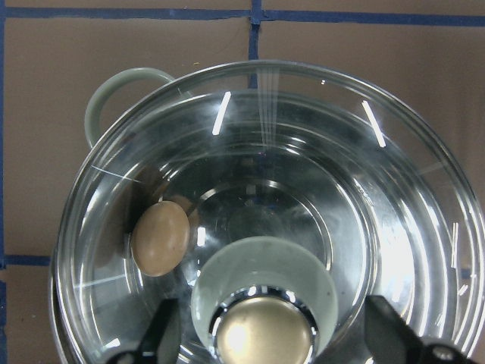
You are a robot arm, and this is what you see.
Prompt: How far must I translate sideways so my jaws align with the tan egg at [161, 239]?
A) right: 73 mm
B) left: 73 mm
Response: B)

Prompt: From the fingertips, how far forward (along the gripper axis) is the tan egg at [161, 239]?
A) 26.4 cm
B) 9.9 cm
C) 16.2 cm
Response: B)

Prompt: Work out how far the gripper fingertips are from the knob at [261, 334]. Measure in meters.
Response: 0.011 m

